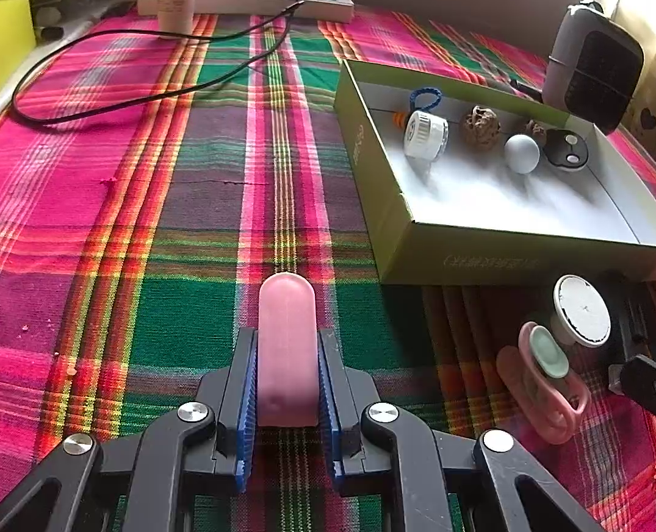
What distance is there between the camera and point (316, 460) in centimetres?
10.9

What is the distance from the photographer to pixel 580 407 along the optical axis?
11.3 cm

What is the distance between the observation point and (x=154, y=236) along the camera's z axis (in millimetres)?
147

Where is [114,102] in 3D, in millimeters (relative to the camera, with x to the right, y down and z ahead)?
(-139, -108, 201)

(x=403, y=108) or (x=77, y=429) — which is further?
(x=403, y=108)

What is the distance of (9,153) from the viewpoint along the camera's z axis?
159 mm

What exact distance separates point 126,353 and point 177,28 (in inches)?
11.83

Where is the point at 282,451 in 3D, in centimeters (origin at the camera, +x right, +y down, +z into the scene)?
(-1.3, 5.9, 10.8)

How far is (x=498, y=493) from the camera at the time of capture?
0.06m

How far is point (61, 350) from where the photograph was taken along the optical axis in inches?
4.28

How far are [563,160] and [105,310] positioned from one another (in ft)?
1.01

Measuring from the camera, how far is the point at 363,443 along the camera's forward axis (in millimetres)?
77

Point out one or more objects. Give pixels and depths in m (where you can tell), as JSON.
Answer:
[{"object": "power strip", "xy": [249, 2], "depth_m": 0.339}, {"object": "black cable", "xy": [139, 101]}, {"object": "pink rounded case", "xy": [287, 349], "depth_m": 0.106}]

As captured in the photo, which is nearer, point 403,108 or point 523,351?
point 523,351

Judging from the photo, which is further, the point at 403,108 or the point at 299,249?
the point at 403,108

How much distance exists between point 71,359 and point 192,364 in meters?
0.05

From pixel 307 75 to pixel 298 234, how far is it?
0.521ft

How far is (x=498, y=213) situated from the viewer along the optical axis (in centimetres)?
19.9
